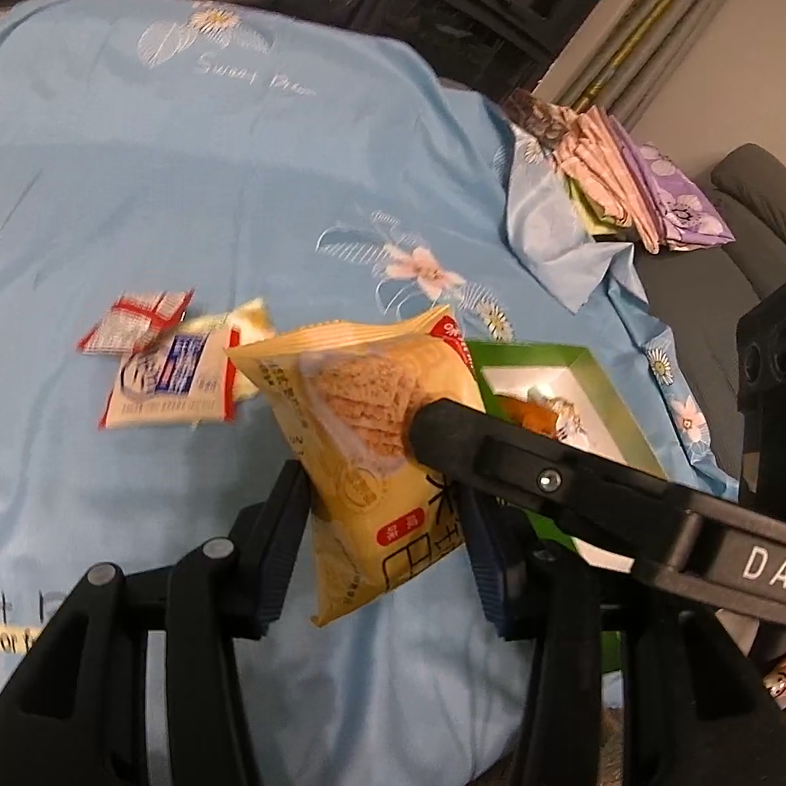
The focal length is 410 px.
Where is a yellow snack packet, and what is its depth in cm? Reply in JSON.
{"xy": [344, 388], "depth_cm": 10.5}
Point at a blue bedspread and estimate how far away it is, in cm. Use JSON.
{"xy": [229, 154], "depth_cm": 45.1}
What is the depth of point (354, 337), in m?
0.122
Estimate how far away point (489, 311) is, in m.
0.491
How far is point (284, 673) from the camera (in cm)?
16.9
